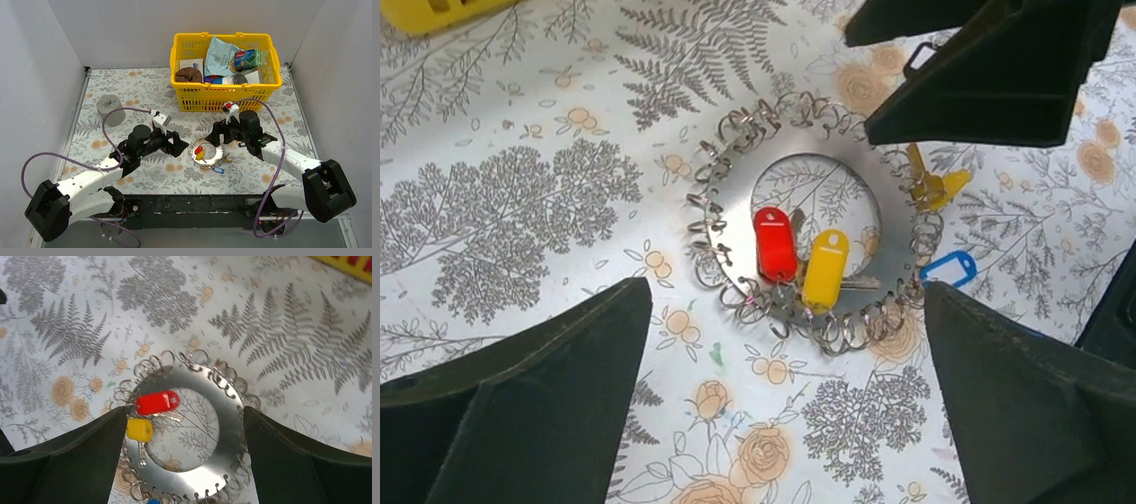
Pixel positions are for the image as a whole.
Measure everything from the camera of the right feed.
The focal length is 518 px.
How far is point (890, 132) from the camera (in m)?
0.224
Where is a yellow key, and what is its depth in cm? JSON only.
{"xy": [940, 186], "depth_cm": 34.2}
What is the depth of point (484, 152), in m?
0.272
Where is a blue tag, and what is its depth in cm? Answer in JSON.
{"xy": [947, 266], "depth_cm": 34.5}
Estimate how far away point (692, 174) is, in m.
0.308
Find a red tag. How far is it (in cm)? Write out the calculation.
Position in the image: (773, 245)
Edges: (756, 246), (794, 243)
Size in pixels = √((794 - 756)² + (246 - 243)²) = 38 px
Physical size ≈ 2.2 cm
Distance = focal length · physical size / size in pixels = 518 · 2.2 / 38 = 30.0 cm
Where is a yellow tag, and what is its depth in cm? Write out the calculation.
Position in the image: (825, 271)
Edges: (816, 312), (835, 228)
Size in pixels = √((835 - 816)² + (312 - 228)²) = 86 px
Physical size ≈ 4.8 cm
Distance = focal length · physical size / size in pixels = 518 · 4.8 / 86 = 28.9 cm
